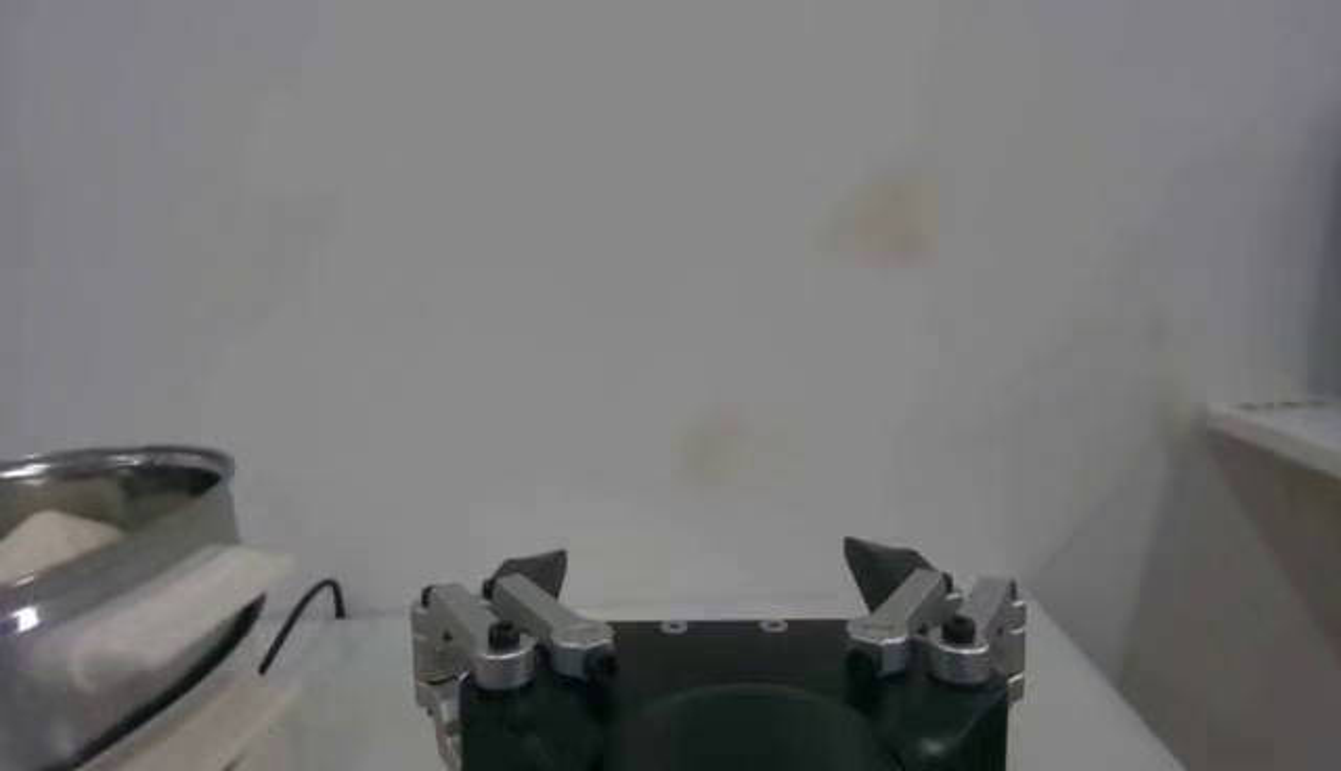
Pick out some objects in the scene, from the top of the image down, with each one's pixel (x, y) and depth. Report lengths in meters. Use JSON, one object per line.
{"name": "white shelf", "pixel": [1306, 432], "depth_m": 0.462}
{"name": "silver metal pot", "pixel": [168, 503], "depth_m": 0.416}

